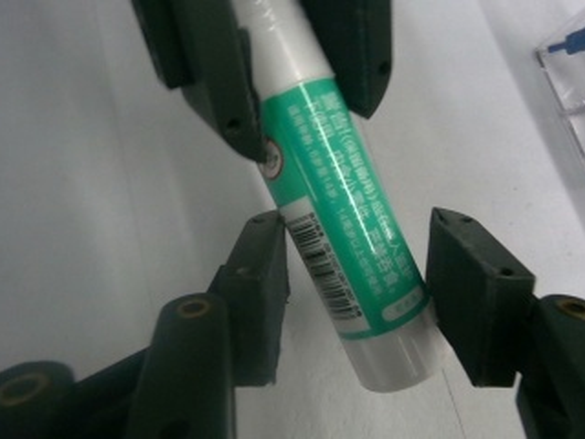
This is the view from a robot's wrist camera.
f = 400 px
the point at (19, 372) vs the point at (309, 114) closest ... The point at (19, 372).
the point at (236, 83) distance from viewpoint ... 7.4 centimeters.
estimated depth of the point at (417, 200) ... 16.1 centimeters.
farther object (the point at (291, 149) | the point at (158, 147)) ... The point at (158, 147).
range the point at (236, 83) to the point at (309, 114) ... 1.8 centimeters.
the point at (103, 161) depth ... 13.1 centimeters.
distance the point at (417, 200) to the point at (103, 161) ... 11.6 centimeters.
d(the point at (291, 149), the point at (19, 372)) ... 6.0 centimeters.
